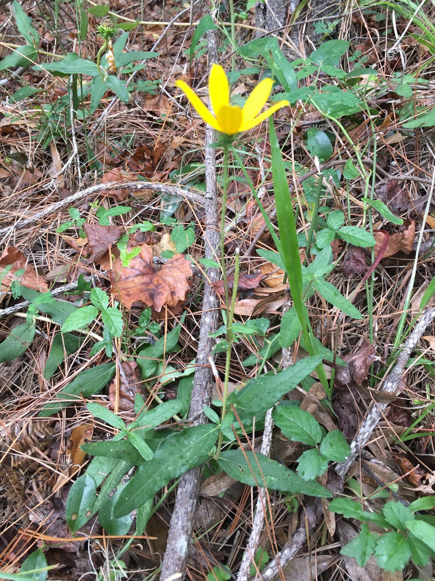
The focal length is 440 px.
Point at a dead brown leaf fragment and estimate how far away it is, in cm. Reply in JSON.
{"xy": [151, 280], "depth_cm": 42.6}
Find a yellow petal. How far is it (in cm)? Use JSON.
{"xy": [219, 88], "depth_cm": 24.2}
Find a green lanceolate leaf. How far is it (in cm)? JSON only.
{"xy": [268, 473], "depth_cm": 29.4}
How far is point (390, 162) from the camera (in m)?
0.479
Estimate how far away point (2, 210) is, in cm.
53.1
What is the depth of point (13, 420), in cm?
37.8
